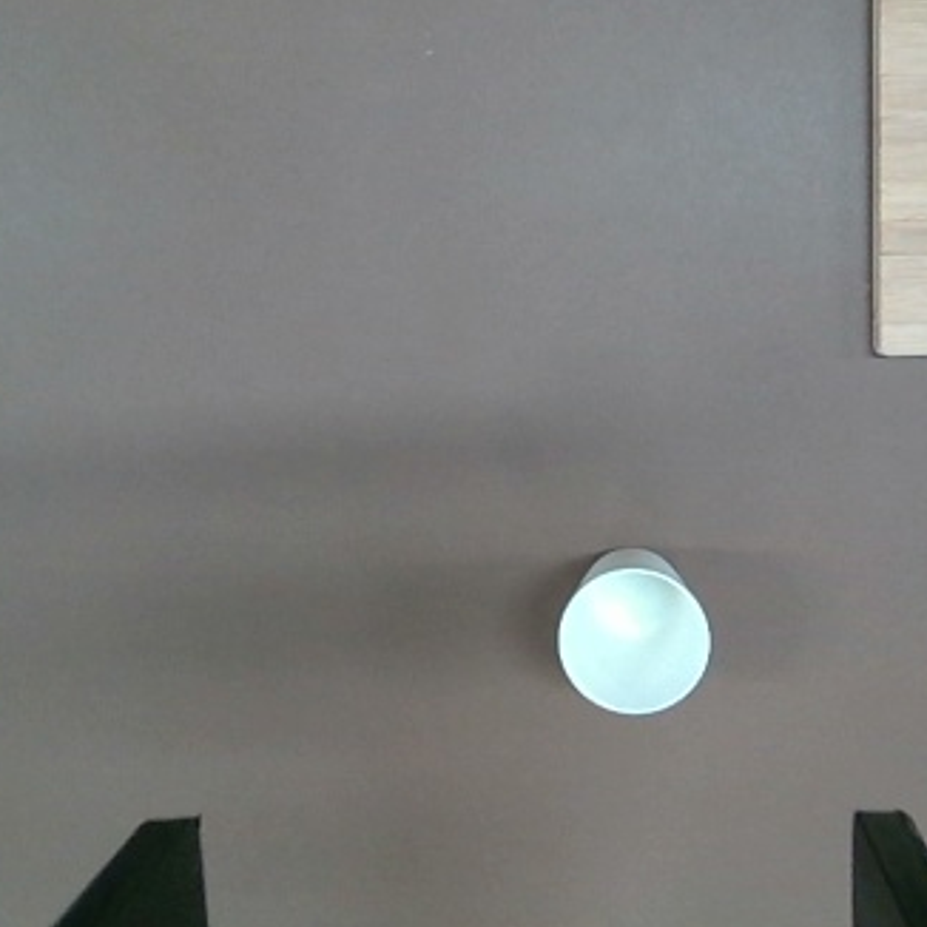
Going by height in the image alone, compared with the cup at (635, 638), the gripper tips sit lower.
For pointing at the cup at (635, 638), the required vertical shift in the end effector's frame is down.
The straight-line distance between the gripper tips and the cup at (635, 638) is 41.8 cm.
